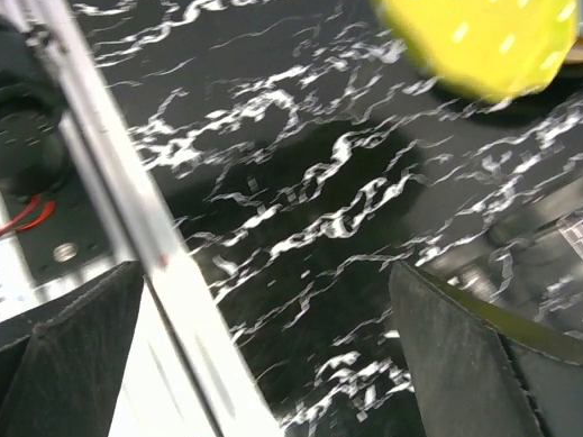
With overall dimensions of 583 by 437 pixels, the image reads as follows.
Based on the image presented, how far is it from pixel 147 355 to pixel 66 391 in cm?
26.6

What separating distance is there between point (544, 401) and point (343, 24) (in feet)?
1.590

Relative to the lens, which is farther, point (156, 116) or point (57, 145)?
point (156, 116)

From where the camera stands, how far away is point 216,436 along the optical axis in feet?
1.080

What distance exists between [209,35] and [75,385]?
16.91 inches

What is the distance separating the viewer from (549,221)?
0.357 meters

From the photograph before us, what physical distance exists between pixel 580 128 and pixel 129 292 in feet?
1.689

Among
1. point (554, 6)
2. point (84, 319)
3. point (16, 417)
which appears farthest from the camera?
point (554, 6)

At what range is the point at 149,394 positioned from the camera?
33.2 cm

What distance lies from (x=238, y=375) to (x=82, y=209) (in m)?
0.193

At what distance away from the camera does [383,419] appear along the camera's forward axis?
352 millimetres

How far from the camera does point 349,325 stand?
374 mm

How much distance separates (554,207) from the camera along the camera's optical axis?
13.69 inches

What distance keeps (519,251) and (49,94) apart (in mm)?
413

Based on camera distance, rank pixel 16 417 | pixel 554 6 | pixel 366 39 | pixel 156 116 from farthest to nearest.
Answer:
pixel 366 39 → pixel 156 116 → pixel 554 6 → pixel 16 417

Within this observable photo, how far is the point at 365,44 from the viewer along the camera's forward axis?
48.2 centimetres

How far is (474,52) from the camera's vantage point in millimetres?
302

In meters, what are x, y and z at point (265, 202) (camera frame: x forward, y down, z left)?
(0.401, -0.014, 0.024)

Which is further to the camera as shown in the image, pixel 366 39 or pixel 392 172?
pixel 366 39

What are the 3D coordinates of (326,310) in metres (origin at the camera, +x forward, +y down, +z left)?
(0.375, 0.078, -0.029)

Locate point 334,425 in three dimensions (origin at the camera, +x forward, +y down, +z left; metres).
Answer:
(0.345, 0.161, -0.033)

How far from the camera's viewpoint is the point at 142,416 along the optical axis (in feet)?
1.070

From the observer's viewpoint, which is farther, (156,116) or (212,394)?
(156,116)
